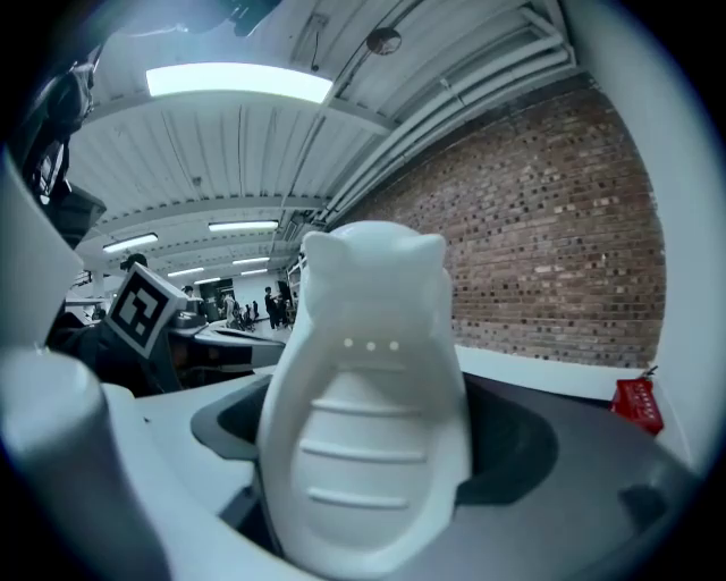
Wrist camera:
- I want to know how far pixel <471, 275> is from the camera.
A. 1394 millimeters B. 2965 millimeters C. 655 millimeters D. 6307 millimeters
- A. 1394 millimeters
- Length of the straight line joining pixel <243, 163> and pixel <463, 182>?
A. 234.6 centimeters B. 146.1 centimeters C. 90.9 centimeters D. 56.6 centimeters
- A. 234.6 centimeters
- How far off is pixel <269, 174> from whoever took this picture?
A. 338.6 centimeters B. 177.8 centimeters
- B. 177.8 centimeters
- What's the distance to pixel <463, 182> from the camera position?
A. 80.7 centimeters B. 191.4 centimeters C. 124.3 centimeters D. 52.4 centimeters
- C. 124.3 centimeters
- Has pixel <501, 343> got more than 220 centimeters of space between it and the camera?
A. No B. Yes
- A. No
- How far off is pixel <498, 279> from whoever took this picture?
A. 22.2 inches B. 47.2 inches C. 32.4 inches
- B. 47.2 inches
